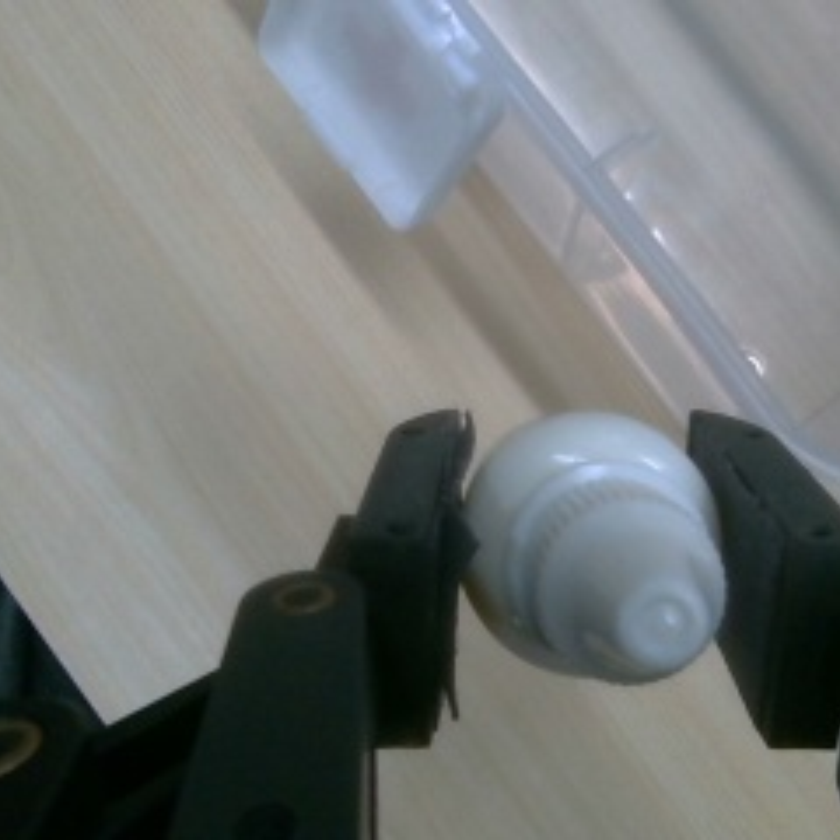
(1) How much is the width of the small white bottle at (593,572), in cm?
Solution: Roughly 2.6 cm.
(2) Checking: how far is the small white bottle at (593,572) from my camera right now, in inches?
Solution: That's 2.9 in.
